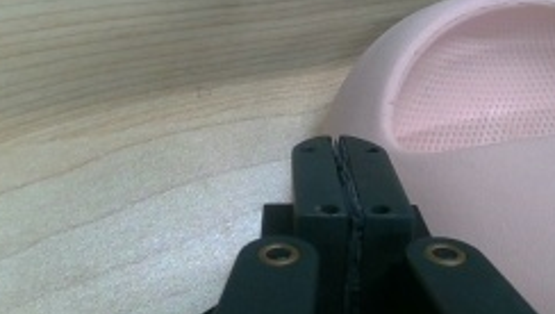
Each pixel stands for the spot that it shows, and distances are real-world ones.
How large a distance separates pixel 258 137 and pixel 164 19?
0.049 metres

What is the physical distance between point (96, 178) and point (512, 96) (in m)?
0.131

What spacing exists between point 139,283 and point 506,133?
0.124 metres

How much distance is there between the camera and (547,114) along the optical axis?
0.534 feet

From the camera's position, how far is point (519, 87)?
159mm

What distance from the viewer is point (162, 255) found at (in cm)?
13.0

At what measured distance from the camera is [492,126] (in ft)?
0.529

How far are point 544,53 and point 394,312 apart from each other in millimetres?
113

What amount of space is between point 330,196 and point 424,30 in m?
0.065

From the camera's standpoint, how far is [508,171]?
9.7 cm

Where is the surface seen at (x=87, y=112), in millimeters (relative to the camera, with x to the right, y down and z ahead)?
(-53, -12, 143)

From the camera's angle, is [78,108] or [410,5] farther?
[410,5]

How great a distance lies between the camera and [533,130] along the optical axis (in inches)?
6.43

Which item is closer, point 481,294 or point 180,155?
point 481,294

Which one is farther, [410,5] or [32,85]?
[410,5]

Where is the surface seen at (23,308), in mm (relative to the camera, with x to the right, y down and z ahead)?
(-61, 36, 119)

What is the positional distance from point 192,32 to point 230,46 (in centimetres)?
1.3

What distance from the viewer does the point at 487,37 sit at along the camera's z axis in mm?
146

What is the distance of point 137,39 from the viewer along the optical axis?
0.510 ft

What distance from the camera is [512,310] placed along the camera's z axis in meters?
0.061

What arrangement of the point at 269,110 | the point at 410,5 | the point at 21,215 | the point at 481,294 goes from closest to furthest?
the point at 481,294, the point at 21,215, the point at 269,110, the point at 410,5

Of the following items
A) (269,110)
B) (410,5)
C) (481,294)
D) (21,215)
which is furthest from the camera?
(410,5)

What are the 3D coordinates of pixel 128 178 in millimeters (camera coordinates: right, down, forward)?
(-40, 6, 137)
